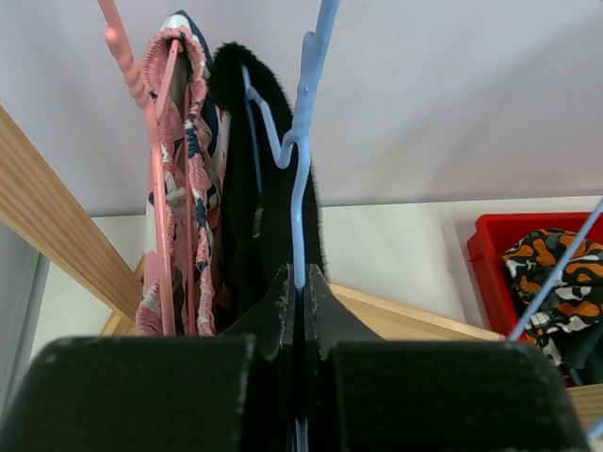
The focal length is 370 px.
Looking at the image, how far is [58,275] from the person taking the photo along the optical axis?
564mm

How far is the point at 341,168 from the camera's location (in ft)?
1.91

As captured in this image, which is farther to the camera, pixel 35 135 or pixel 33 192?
pixel 35 135

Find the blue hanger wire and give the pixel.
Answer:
[300, 188]

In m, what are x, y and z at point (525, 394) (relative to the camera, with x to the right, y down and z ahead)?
(0.019, 0.014, 0.030)

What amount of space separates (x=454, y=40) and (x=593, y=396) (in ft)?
1.26

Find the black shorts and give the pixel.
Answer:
(268, 170)

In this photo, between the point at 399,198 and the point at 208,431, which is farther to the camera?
the point at 399,198

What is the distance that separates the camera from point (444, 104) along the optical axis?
47.8 cm

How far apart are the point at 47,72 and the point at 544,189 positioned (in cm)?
82.8

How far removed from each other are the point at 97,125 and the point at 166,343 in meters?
0.51

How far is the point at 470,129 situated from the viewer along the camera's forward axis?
0.53 metres

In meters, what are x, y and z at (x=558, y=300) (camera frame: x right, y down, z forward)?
(0.335, 0.091, 0.467)

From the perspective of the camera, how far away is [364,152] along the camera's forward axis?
0.55 meters

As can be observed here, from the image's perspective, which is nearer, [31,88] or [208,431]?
[208,431]

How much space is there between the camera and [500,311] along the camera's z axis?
0.56 meters

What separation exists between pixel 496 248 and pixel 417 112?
0.921 ft

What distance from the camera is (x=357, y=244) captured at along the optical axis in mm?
648

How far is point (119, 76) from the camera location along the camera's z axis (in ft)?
1.30
